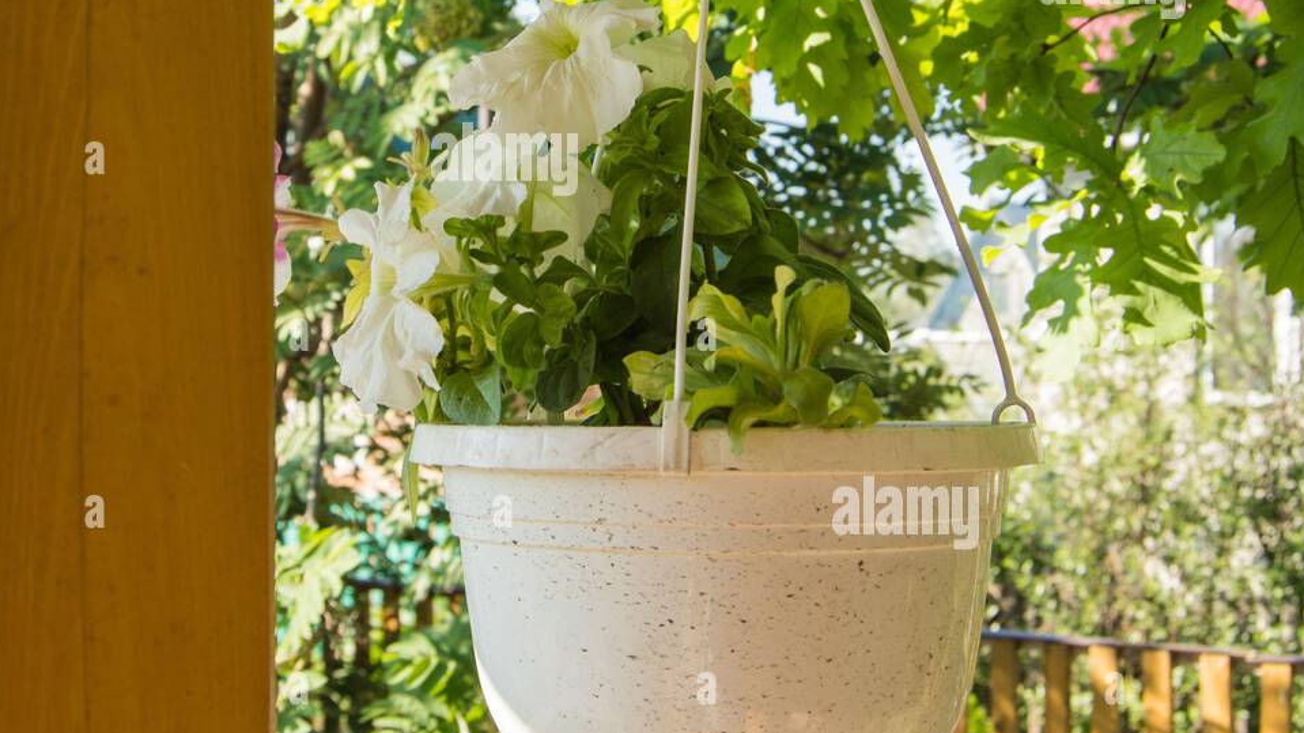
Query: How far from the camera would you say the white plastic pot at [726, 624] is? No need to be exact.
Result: approx. 105 cm
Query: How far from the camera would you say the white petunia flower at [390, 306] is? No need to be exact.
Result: approx. 119 cm
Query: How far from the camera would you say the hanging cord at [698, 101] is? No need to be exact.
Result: approx. 107 cm
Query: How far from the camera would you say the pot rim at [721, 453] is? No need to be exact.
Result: approx. 102 cm
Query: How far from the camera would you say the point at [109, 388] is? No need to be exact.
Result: approx. 94 cm
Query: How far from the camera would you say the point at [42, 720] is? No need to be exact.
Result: approx. 92 cm
